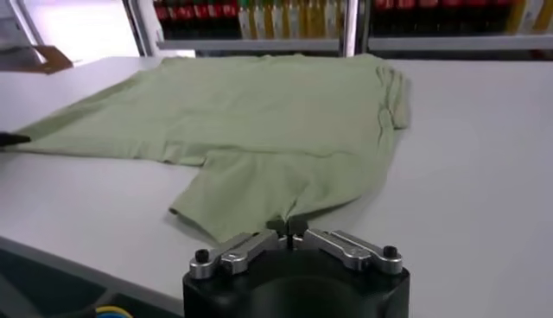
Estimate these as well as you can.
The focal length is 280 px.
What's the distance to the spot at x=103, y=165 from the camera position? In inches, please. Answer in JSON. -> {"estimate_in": 13.3}
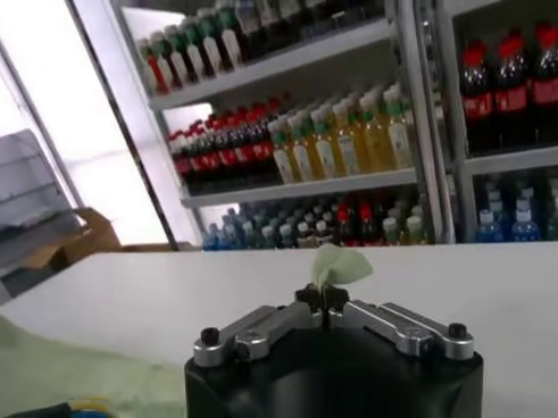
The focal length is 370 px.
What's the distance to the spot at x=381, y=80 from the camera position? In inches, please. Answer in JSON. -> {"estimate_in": 46.4}
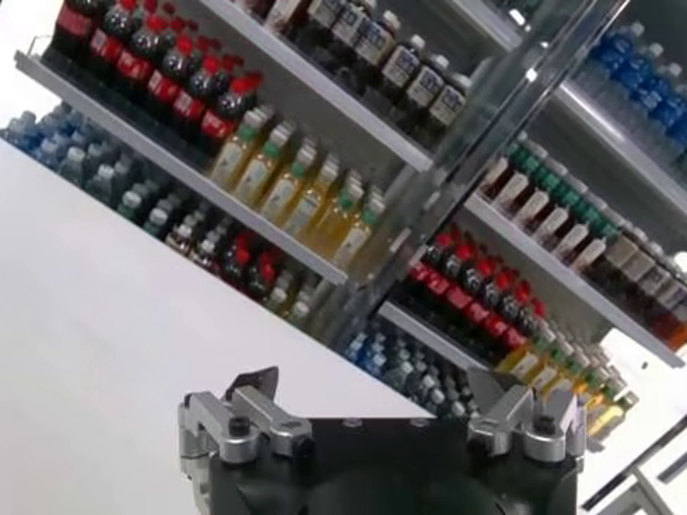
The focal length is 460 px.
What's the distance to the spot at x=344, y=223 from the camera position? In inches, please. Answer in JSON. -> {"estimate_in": 46.0}
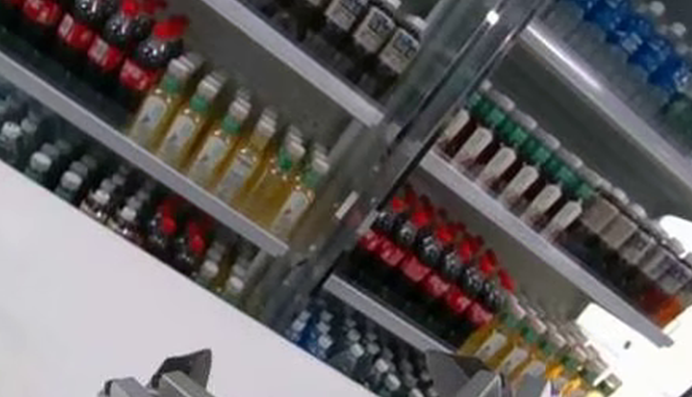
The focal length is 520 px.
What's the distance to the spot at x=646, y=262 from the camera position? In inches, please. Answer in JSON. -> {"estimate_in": 53.8}
